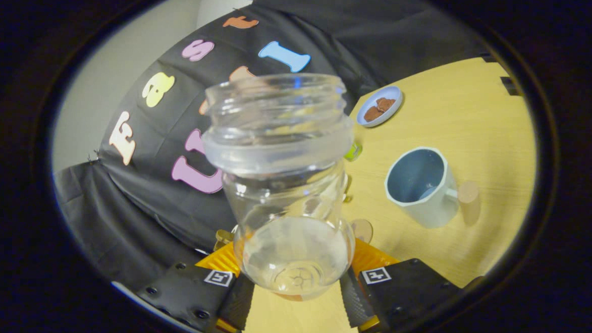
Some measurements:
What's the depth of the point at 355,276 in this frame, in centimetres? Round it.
I'd say 7 centimetres.
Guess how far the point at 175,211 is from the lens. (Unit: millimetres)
Looks like 635 millimetres.
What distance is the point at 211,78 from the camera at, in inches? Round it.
Roughly 25 inches from the viewpoint.
